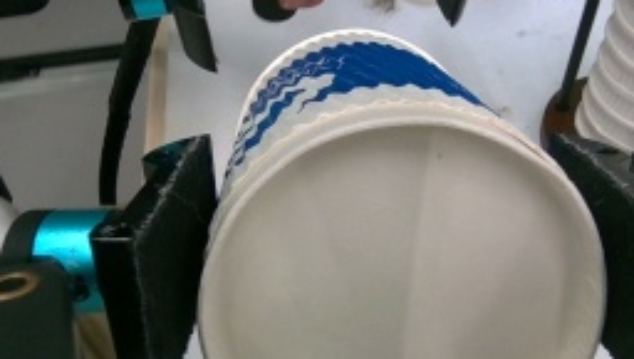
Depth of the spot at pixel column 417, row 271 from the viewer? Use centimetres. -> about 7.5 cm
Give me the depth of the spot at pixel column 248, row 70. Use centimetres. -> about 38.1 cm
Along the viewing direction, how far away is the spot at pixel column 92, row 258? Use centimetres. -> about 7.3 cm
